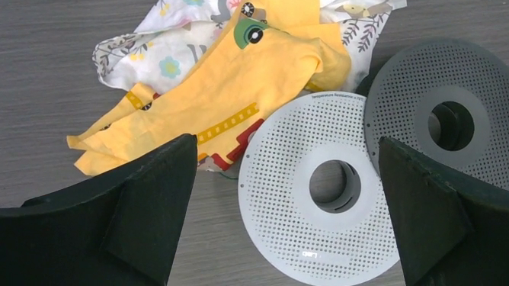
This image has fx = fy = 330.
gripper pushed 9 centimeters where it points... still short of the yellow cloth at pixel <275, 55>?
yes

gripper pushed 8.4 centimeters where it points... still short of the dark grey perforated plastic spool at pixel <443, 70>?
yes

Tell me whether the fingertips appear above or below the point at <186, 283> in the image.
above

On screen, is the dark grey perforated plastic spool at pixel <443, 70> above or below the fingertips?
above

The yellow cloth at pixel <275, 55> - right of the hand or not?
no

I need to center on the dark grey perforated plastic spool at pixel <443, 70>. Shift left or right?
right

